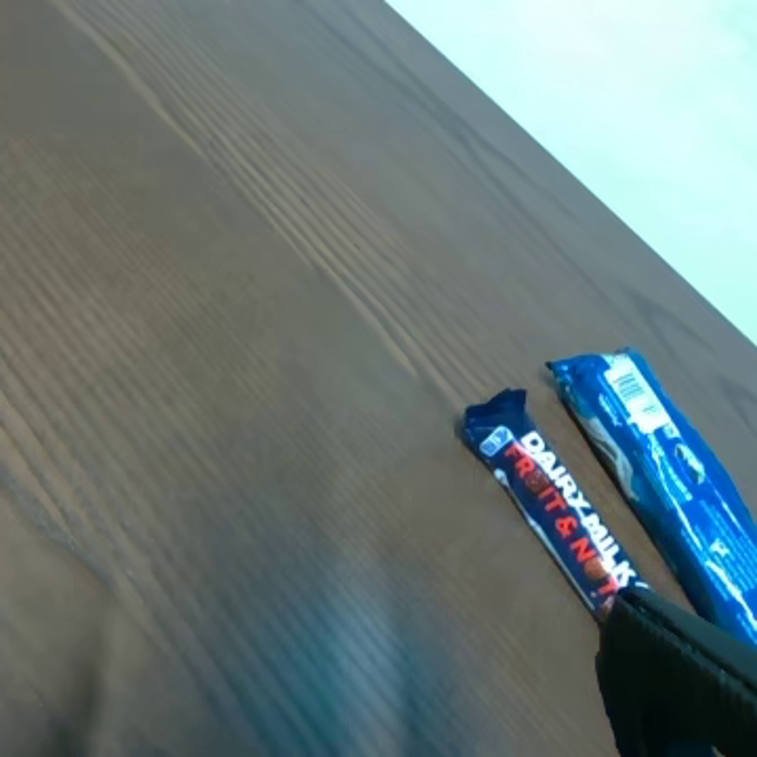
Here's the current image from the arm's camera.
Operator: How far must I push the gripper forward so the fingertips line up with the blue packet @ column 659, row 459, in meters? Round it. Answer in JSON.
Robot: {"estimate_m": 0.21}
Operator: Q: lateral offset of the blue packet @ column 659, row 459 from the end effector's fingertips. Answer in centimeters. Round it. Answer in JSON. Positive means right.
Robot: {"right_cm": 18}
